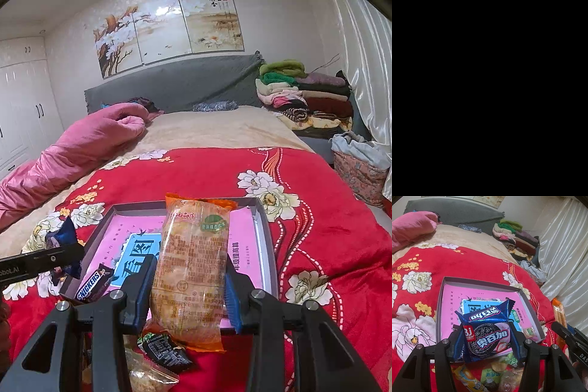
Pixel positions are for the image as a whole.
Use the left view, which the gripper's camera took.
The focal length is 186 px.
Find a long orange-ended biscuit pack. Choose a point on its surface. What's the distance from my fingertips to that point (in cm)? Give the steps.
Where the fingertips would meet: pixel (189, 262), depth ≈ 12.9 cm
Long orange-ended biscuit pack: pixel (190, 271), depth ≈ 9.5 cm
Forward = object depth - fingertip depth = 9.5 - 12.9 = -3.4 cm
Right of the fingertips ≈ 0.0 cm
Down from the fingertips ≈ -0.4 cm
Straight-line distance = √(forward² + right² + down²) = √((-3.4)² + 0.0² + (-0.4)²) = 3.4 cm
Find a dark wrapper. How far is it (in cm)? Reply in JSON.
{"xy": [166, 353], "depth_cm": 14.6}
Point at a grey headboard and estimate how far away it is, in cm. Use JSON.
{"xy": [178, 81], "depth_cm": 161.1}
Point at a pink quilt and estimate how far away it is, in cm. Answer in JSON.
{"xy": [70, 163], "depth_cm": 65.3}
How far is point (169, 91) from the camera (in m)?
1.670
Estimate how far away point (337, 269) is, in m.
0.185
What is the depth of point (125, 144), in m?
0.907
